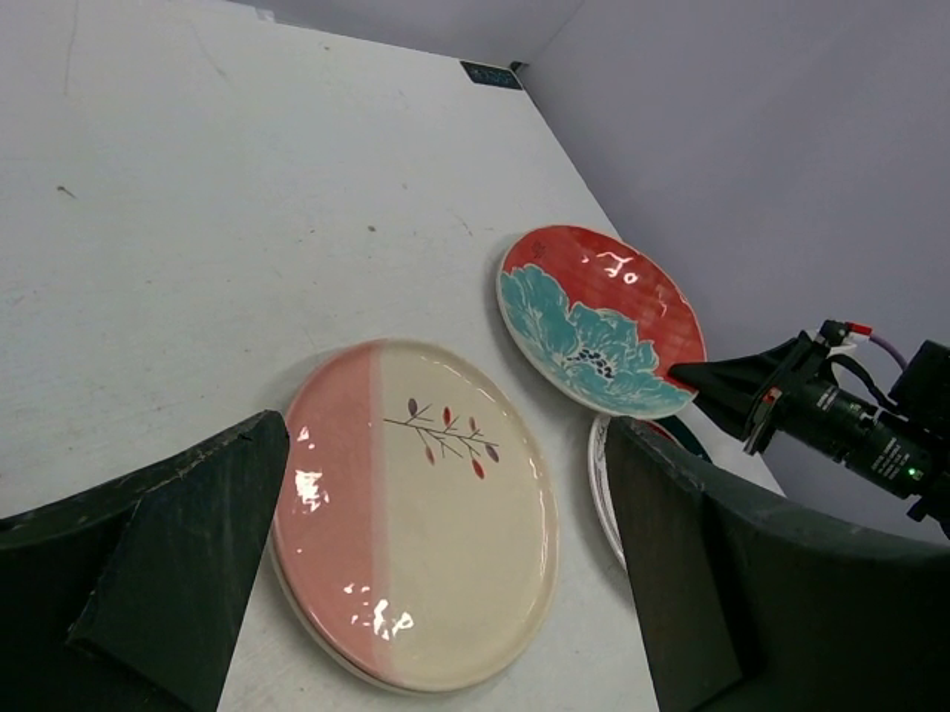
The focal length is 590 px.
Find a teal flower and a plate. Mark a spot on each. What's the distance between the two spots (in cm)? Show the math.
Teal flower: pixel (588, 349), depth ≈ 55.2 cm
Plate: pixel (595, 315), depth ≈ 58.0 cm
Gap across the image ≈ 3.7 cm
Depth gap = 58.0 - 55.2 = 2.8 cm
Straight-line distance = √(gap across the image² + depth gap²) = √(3.7² + 2.8²) = 4.6 cm
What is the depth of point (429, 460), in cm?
36.9
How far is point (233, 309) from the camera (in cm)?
35.6
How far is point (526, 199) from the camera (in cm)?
63.7
